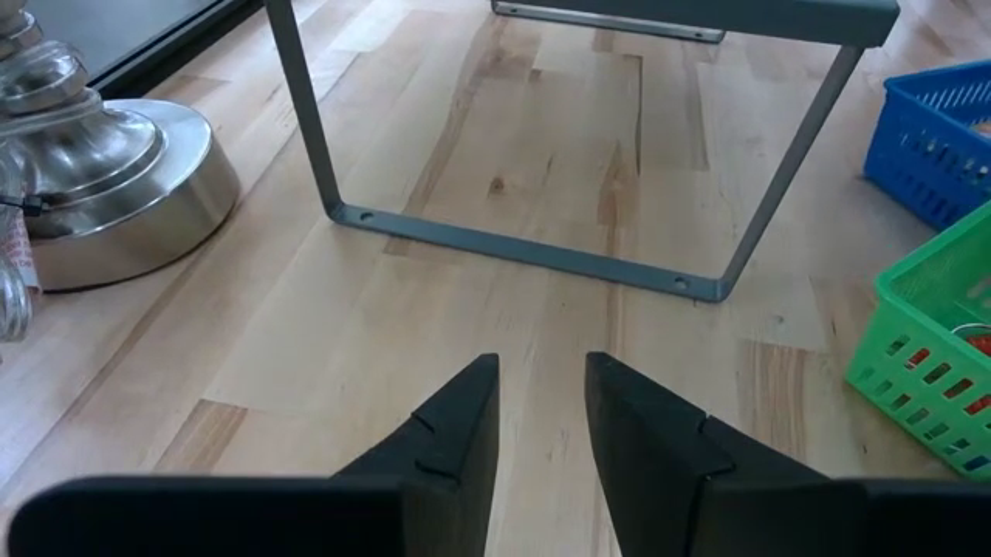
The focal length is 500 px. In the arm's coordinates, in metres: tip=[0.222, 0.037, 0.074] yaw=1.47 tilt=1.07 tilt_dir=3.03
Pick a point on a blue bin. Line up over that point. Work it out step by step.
Blue bin: pixel (926, 164)
Going straight down, the gripper lands at: (527, 509)
Gap right in the image ~ 0.224 m
Gap up in the image ~ 0.170 m
Image right, in the arm's axes = (cos(yaw), sin(yaw)) = (cos(1.47), sin(1.47)) = (0.101, 0.995)
Image up, in the arm's axes = (-sin(yaw), cos(yaw)) = (-0.995, 0.101)
Move = gap right * image right + gap up * image up = 0.224 * (0.101, 0.995) + 0.170 * (-0.995, 0.101) = (-0.147, 0.240) m
Goal = tip + move = (0.222, 0.037) + (-0.147, 0.240) = (0.075, 0.277) m
Distance to move = sqrt((-0.147)**2 + 0.240**2) = 0.281 m
Already lined up (within 0.02 m)? 0.281 >= 0.02, so no
